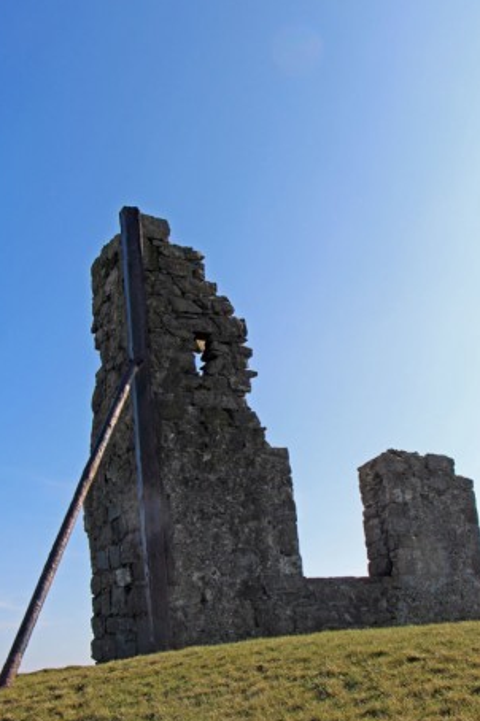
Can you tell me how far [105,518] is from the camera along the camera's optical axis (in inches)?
489

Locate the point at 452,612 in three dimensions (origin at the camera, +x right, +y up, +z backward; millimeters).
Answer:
(3539, -4202, -14044)

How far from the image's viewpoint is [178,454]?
38.1 ft

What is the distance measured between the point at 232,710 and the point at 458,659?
204cm

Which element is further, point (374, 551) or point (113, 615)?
point (374, 551)

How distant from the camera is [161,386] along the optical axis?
11955 mm

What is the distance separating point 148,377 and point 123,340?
37.4 inches

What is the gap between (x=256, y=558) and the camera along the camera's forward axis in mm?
11706

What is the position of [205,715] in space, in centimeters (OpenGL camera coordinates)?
(-28, -292, -690)

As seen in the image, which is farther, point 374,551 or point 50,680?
point 374,551

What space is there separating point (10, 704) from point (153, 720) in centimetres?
220

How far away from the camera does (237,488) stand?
11936 millimetres

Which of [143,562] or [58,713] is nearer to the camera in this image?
[58,713]

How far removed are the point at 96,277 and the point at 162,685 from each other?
7.38 m

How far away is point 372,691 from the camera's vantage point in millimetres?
6776

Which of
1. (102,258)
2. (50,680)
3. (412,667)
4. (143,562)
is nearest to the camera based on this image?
(412,667)

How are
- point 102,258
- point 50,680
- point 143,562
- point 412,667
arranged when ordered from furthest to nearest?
point 102,258 > point 143,562 > point 50,680 > point 412,667

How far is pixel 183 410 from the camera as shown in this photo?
12.0 meters

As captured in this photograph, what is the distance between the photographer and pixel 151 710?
734cm

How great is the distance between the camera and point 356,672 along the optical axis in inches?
290

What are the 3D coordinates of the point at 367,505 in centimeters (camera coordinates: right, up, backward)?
(219, -249, -1450)

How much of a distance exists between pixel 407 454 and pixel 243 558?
417cm

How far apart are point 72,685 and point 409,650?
3.53m
